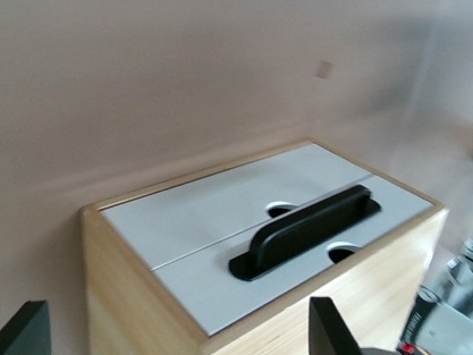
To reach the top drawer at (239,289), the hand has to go right.
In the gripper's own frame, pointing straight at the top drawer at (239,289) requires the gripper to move down.
